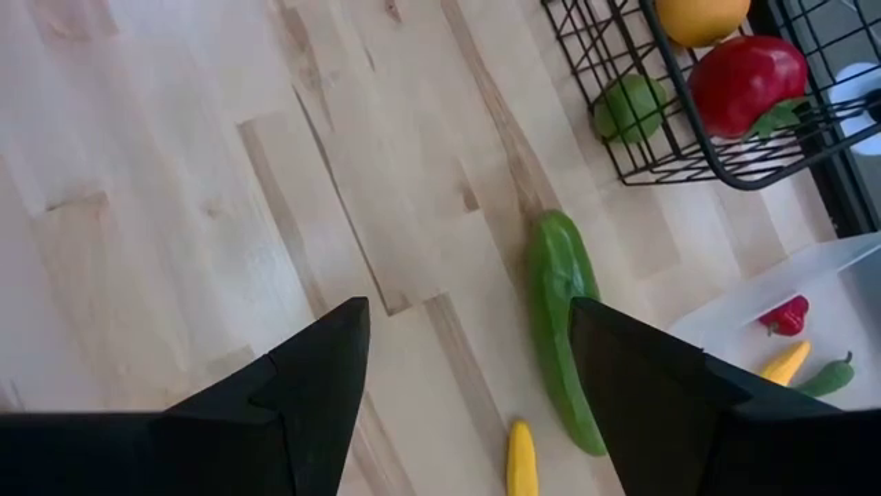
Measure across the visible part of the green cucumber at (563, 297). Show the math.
Real span ~ 15.0 cm
Opposite edges: (560, 212), (570, 436)
Span in the image = sqrt((570 - 560)**2 + (436 - 212)**2) = 224 px
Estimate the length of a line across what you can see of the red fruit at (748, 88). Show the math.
Real span ~ 6.3 cm
Opposite edges: (744, 36), (753, 131)
Span in the image = sqrt((753 - 744)**2 + (131 - 36)**2) = 95 px
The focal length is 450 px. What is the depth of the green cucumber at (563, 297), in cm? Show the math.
Distance from the camera = focal length * real span / span in the image = 450 * 15.0 / 224 = 30.1 cm
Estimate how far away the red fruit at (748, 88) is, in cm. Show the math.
Distance from the camera = focal length * real span / span in the image = 450 * 6.3 / 95 = 29.8 cm
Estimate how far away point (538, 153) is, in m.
0.325
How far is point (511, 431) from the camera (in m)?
0.302
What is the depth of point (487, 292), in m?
0.311
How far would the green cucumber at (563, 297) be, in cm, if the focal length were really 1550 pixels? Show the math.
Distance from the camera = focal length * real span / span in the image = 1550 * 15.0 / 224 = 103.8 cm
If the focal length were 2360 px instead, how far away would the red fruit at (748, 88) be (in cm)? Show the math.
Distance from the camera = focal length * real span / span in the image = 2360 * 6.3 / 95 = 156.5 cm
